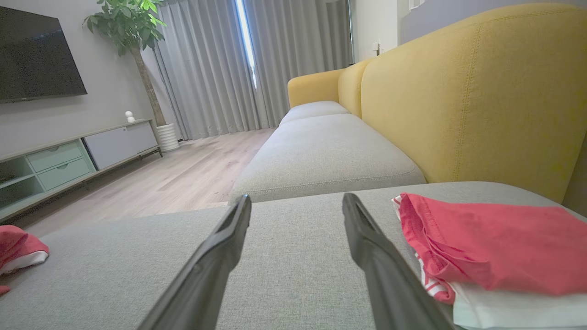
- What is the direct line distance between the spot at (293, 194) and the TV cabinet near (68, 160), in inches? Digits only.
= 86
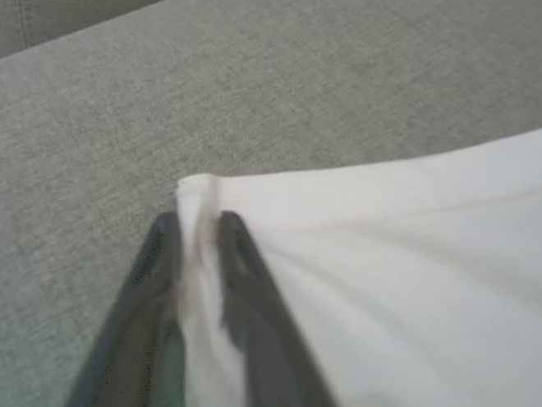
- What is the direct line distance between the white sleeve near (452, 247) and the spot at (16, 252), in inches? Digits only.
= 4
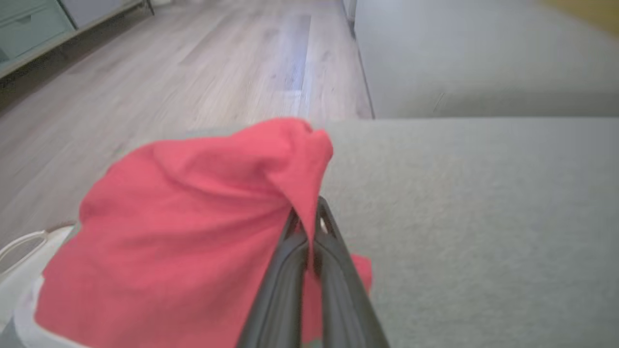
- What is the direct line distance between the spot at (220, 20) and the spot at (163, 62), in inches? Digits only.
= 30
